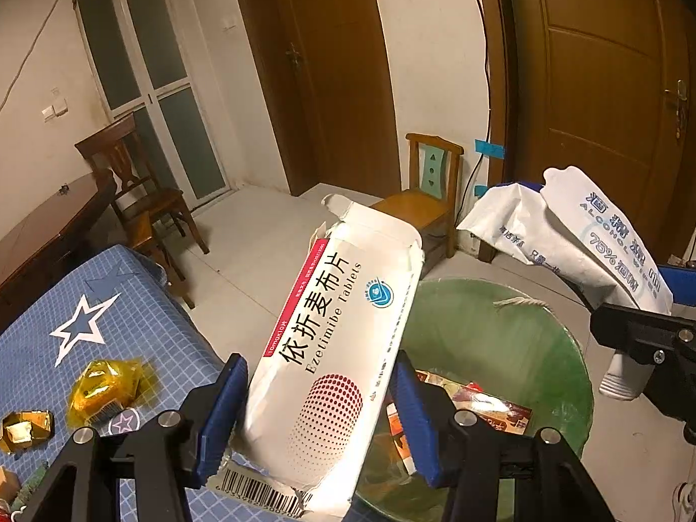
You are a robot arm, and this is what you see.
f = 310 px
> The wipes pack is how far from the camera?
About 94mm.
> The white Ezetimibe tablet box is how far from the camera?
About 107mm.
> The green-lined trash bin is how far from the camera?
About 271mm.
> The blue star-patterned tablecloth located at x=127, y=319 is how far from the camera?
About 341mm.
> How far does the blue star-patterned tablecloth sit from the wipes pack located at x=570, y=243?
~430mm
> Ignore everything else; how wide is the white Ezetimibe tablet box?
46mm wide.
